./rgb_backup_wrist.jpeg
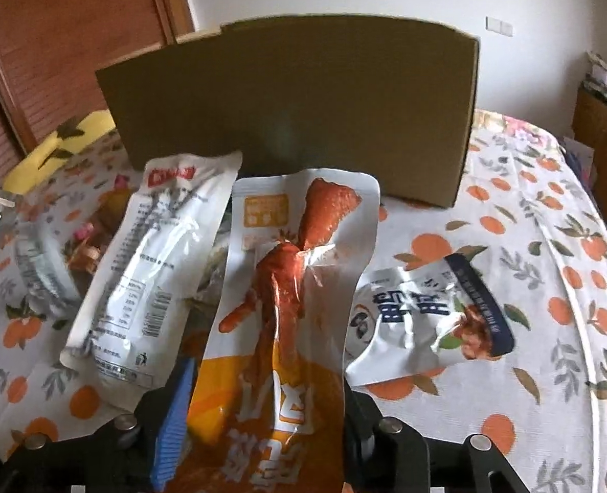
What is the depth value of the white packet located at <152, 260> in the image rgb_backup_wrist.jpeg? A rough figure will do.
Approximately 150 mm.
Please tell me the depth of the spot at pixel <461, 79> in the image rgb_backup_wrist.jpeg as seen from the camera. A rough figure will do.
Approximately 146 mm.
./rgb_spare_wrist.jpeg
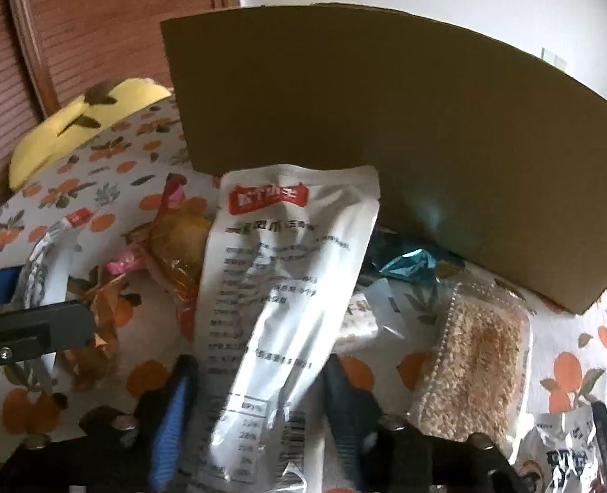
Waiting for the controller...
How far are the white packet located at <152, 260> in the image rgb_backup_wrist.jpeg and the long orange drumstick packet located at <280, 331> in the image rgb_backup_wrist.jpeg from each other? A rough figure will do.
Approximately 89 mm.
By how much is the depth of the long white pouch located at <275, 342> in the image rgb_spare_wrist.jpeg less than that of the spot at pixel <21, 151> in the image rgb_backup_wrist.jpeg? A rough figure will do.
456 mm.
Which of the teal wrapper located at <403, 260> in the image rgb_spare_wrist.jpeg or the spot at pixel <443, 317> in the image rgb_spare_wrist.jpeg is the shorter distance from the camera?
The spot at pixel <443, 317> in the image rgb_spare_wrist.jpeg.
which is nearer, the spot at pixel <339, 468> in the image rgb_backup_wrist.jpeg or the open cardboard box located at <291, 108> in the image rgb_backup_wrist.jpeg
The spot at pixel <339, 468> in the image rgb_backup_wrist.jpeg.
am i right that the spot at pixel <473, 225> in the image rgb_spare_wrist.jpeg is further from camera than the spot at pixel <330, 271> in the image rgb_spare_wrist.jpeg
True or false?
True.
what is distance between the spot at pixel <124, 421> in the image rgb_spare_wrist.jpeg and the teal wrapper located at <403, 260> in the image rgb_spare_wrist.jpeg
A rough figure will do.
Approximately 133 mm.
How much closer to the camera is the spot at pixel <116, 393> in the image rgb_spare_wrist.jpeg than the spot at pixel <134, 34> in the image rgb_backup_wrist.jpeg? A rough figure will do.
676 mm.
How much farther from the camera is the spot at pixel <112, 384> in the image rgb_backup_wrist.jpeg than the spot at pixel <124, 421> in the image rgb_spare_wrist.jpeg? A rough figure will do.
55 mm.
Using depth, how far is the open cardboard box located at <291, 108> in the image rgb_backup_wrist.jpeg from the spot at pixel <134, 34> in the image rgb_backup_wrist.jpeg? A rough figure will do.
Approximately 1028 mm.
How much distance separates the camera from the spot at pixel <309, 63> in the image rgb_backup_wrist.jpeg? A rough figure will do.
Approximately 170 mm.
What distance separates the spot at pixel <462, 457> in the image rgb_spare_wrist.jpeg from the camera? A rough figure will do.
Approximately 61 mm.
